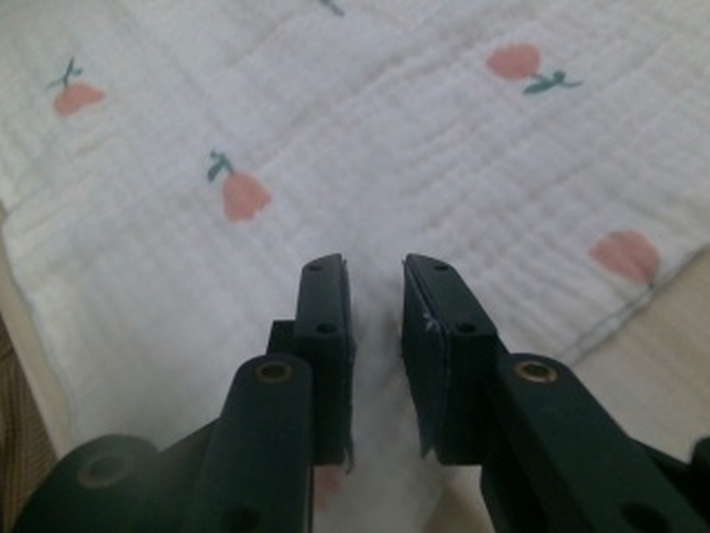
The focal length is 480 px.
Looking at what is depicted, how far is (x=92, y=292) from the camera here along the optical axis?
0.133 m

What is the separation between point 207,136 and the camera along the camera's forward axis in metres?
0.156

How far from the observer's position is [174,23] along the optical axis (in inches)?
7.27

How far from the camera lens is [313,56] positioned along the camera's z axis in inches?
6.66

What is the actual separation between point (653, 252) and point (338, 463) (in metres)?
0.100

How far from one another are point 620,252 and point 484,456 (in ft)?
0.262

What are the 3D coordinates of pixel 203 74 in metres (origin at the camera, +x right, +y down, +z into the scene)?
(-0.055, -0.069, 0.170)

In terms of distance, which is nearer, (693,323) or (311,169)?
(693,323)

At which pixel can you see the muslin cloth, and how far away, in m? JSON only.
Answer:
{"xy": [396, 134], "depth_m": 0.150}

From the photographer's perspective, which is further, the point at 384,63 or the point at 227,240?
the point at 384,63

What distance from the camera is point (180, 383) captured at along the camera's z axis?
0.117 m

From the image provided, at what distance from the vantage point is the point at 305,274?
93 mm

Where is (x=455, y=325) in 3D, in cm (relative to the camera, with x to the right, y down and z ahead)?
(1.5, 0.9, 7.3)

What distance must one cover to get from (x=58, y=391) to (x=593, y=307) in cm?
13.7

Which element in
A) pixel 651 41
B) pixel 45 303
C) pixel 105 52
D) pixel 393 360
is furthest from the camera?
pixel 105 52

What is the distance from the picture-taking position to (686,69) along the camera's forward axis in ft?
0.499

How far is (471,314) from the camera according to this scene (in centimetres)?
7.6

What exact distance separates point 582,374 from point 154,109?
154 mm
